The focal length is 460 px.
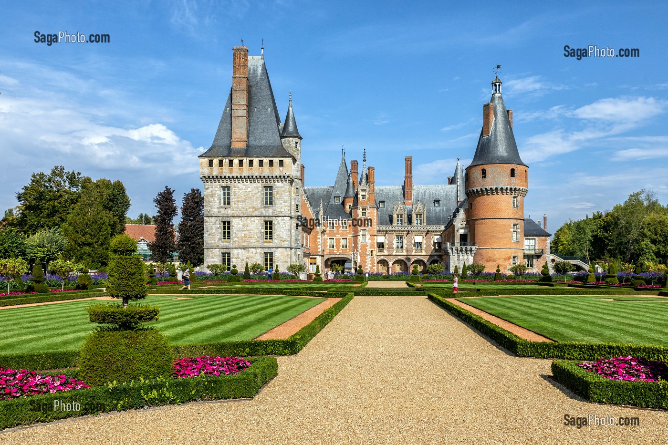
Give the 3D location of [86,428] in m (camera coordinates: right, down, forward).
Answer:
(-3.59, 2.98, 6.73)

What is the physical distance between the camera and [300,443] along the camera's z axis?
241 inches

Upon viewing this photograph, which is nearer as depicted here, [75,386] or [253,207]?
[75,386]

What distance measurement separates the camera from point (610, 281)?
3566 centimetres

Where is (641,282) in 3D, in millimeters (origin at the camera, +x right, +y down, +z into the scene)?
(22830, 4428, 34438)

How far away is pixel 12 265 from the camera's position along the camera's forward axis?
2791 cm

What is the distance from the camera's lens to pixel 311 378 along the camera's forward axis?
9195 mm

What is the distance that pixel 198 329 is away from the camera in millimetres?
13422

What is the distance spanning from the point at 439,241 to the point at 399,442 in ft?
180

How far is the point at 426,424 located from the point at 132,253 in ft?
19.5

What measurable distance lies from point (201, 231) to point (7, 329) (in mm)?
39265

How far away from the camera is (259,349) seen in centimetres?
1088

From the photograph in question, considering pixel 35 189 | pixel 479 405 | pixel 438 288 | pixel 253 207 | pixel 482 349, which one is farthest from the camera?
pixel 35 189

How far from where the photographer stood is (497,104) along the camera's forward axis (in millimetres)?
47844

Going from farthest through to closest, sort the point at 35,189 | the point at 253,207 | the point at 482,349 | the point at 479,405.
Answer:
the point at 35,189 > the point at 253,207 > the point at 482,349 > the point at 479,405

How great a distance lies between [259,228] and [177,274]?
8666 mm

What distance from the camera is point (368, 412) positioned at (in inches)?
286

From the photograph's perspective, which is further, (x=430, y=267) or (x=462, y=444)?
(x=430, y=267)

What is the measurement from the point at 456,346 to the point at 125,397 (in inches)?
330

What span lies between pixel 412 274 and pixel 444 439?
127 ft

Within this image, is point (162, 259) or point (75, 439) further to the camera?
point (162, 259)

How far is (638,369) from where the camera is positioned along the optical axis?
8344 millimetres

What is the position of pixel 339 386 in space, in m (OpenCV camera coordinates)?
(0.11, 3.06, 8.64)
